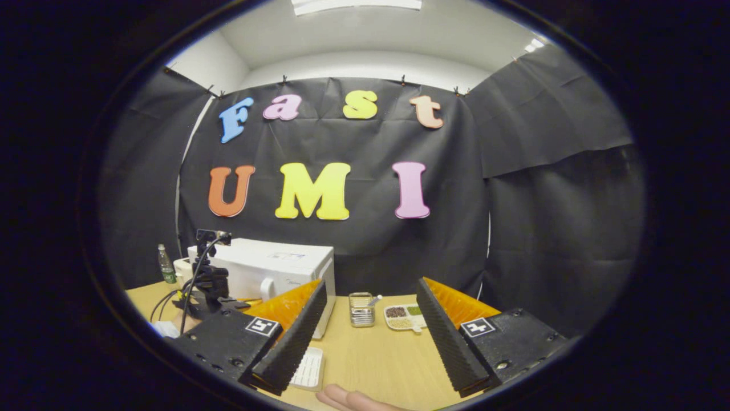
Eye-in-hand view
- camera range to pixel (455, 93) (centimetres): 94
- pixel (398, 122) distance to camera (centimetres): 88
- pixel (293, 119) depth (from camera) (centimetres): 85
- pixel (355, 265)/pixel (394, 335) closer to camera: pixel (394, 335)
- lens-to-pixel (240, 120) distance (centimetres): 78
